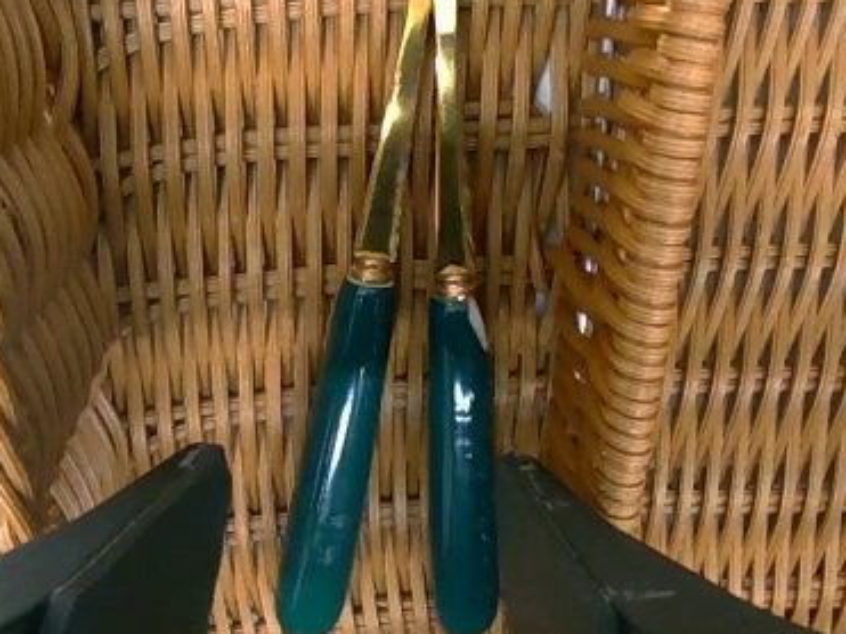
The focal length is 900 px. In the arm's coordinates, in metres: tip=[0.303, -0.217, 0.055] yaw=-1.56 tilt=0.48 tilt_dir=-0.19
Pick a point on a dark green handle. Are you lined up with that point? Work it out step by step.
Dark green handle: pixel (327, 509)
Spot straight below the gripper: (346, 403)
Gap right in the image ≈ -0.004 m
Gap up in the image ≈ -0.023 m
Image right, in the arm's axes = (cos(yaw), sin(yaw)) = (cos(-1.56), sin(-1.56)) = (0.011, -1.000)
Image up, in the arm's axes = (-sin(yaw), cos(yaw)) = (1.000, 0.011)
Move = gap right × image right + gap up × image up = -0.004 × (0.011, -1.000) + (-0.023) × (1.000, 0.011) = (-0.023, 0.004) m
Goal = tip + move = (0.303, -0.217) + (-0.023, 0.004) = (0.280, -0.213) m
Length of the move = √((-0.023)² + 0.004²) = 0.023 m
Lined up (within 0.02 m)? 0.023 ≥ 0.02, so no
